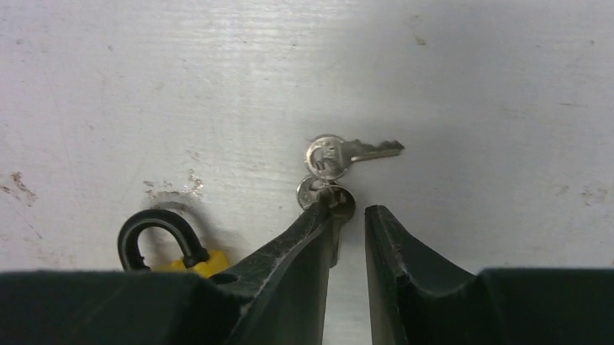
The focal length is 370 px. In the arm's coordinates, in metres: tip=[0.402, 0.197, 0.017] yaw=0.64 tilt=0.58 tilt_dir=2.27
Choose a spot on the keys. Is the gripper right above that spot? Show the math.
Keys: pixel (336, 159)
Going straight down, the gripper lands at: (347, 202)
Error right in the picture ≈ -0.004 m
Error up in the picture ≈ 0.018 m
Picture right, in the arm's axes = (cos(yaw), sin(yaw)) = (cos(0.64), sin(0.64)) = (0.802, 0.597)
Picture up, in the arm's axes = (-sin(yaw), cos(yaw)) = (-0.597, 0.802)
Move = error right * picture right + error up * picture up = -0.004 * (0.802, 0.597) + 0.018 * (-0.597, 0.802) = (-0.014, 0.012) m
Goal = tip + move = (0.402, 0.197) + (-0.014, 0.012) = (0.388, 0.209) m
Distance to move = sqrt((-0.014)^2 + 0.012^2) = 0.018 m
Lined up (within 0.02 m)? 0.018 < 0.02, so yes
